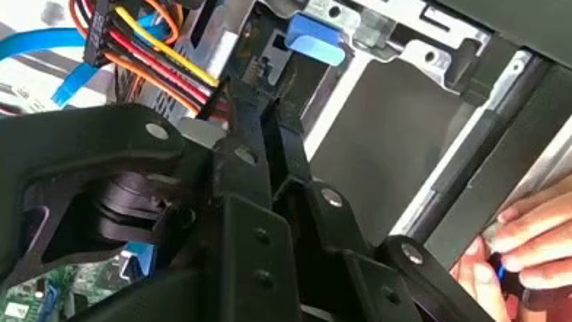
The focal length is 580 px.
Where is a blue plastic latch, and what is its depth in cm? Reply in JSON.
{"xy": [310, 38], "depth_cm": 15.9}
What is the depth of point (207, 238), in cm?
9.6
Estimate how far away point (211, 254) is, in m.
0.091
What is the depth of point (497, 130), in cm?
17.8
